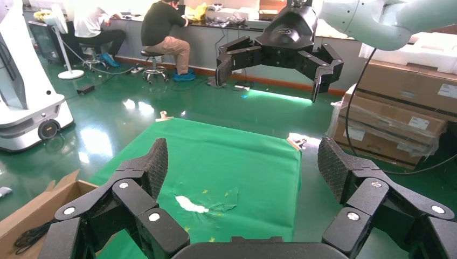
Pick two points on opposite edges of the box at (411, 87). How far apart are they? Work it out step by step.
Real span ≈ 31.2 cm
Opposite edges: (406, 109), (417, 65)
Span in the image = sqrt((417 - 406)^2 + (109 - 65)^2) = 45 px
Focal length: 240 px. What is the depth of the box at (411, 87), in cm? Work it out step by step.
Distance = focal length * real span / span in the image = 240 * 31.2 / 45 = 166.4 cm
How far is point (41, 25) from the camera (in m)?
3.65
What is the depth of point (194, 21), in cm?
350.1
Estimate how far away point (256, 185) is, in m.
0.68
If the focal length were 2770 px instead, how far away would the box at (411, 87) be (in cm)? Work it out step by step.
Distance = focal length * real span / span in the image = 2770 * 31.2 / 45 = 1920.5 cm
